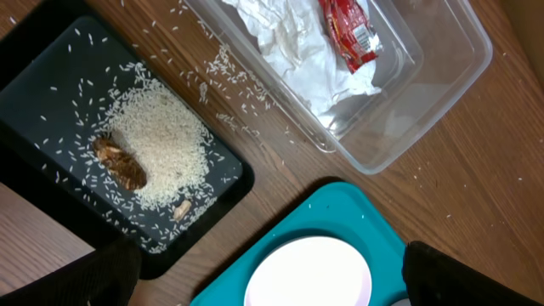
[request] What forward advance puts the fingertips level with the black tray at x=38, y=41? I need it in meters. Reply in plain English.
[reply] The along-axis distance from the fingertips to the black tray at x=38, y=41 works out to 0.230 m.
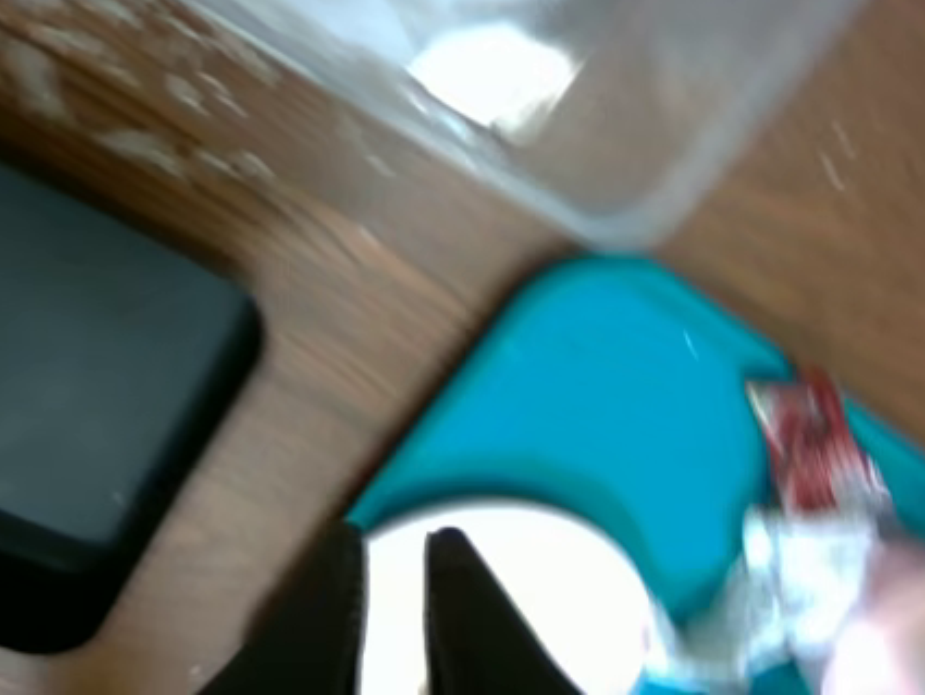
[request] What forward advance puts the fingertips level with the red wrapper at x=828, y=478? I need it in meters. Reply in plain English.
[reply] The along-axis distance from the fingertips to the red wrapper at x=828, y=478 works out to 0.193 m.
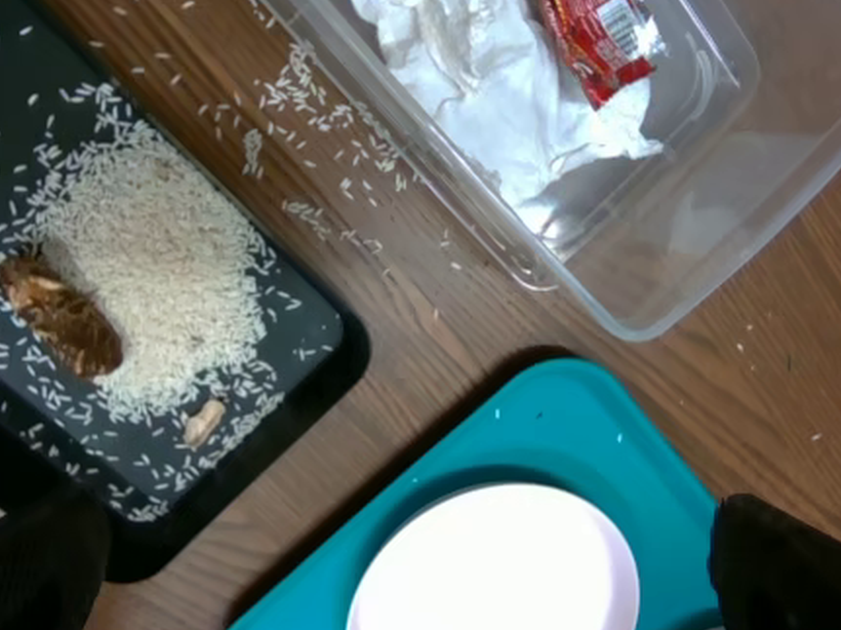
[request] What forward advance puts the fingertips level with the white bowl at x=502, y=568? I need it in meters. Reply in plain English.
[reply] The along-axis distance from the fingertips to the white bowl at x=502, y=568 works out to 0.209 m.
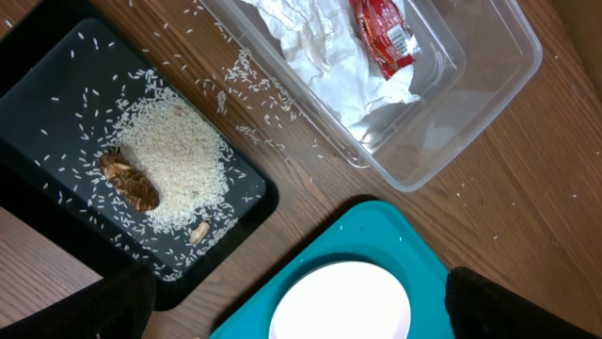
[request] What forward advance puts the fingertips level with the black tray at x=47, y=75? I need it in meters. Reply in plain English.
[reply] The along-axis distance from the fingertips to the black tray at x=47, y=75 works out to 0.220 m.
